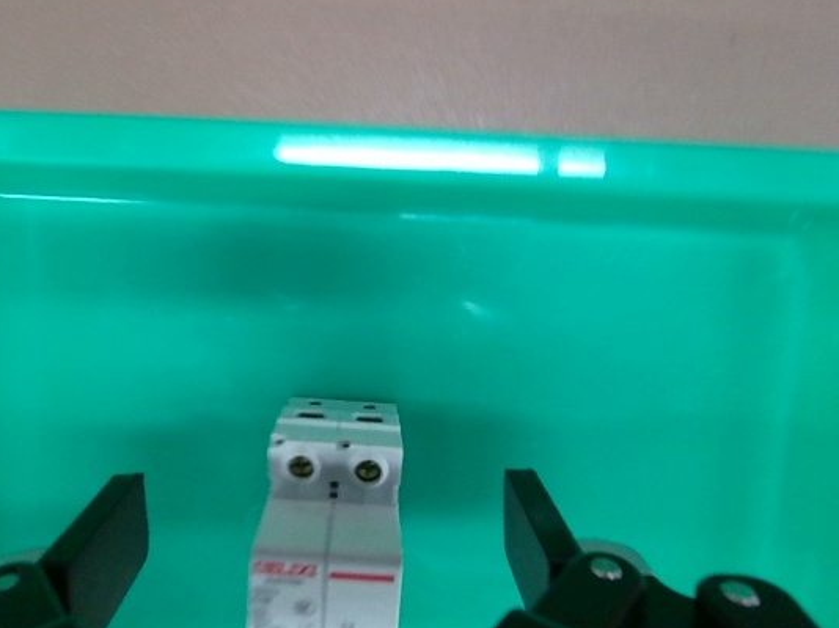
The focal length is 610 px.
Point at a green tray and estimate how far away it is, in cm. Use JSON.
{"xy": [95, 322], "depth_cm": 20.6}
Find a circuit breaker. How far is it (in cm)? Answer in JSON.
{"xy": [330, 526], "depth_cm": 15.4}
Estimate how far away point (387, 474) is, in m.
0.164
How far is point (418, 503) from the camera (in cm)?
21.2
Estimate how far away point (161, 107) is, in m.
0.198
